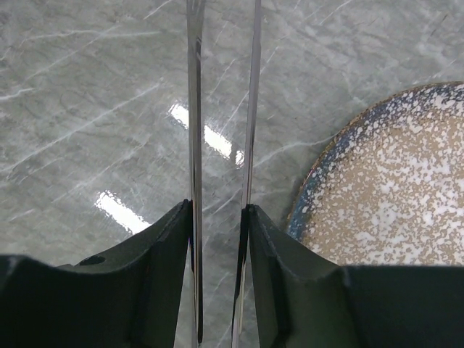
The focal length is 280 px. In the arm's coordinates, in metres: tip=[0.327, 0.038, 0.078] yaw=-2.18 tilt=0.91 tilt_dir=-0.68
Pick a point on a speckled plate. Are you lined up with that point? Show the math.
Speckled plate: at (363, 210)
Going straight down, the gripper lands at: (215, 201)
Gap right in the picture ≈ 0.113 m
Gap up in the picture ≈ -0.005 m
Picture right, in the arm's axes = (cos(yaw), sin(yaw)) = (cos(-2.18), sin(-2.18)) = (-0.572, -0.820)
Picture up, in the arm's axes = (-sin(yaw), cos(yaw)) = (0.820, -0.572)
Move = gap right × picture right + gap up × picture up = 0.113 × (-0.572, -0.820) + (-0.005) × (0.820, -0.572) = (-0.069, -0.090) m
Target = tip + move = (0.327, 0.038) + (-0.069, -0.090) = (0.258, -0.052) m
Length of the move = √((-0.069)² + (-0.090)²) = 0.113 m
Lined up (within 0.02 m)? 0.113 ≥ 0.02, so no
